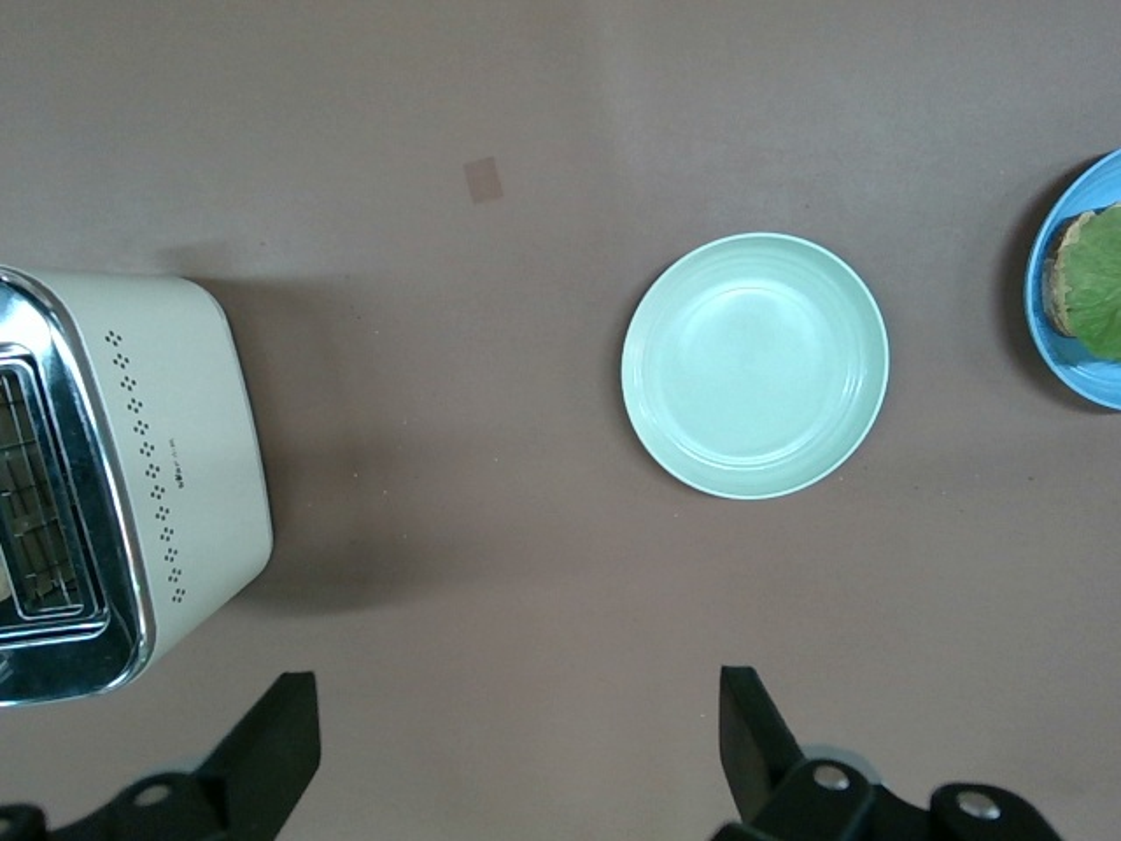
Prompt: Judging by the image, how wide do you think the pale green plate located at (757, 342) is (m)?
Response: 0.200 meters.

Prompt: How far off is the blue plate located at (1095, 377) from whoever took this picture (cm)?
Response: 51.1 centimeters.

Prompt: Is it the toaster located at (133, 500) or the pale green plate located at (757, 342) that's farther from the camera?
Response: The pale green plate.

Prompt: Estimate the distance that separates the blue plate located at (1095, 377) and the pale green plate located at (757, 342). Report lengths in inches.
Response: 10.1 inches.

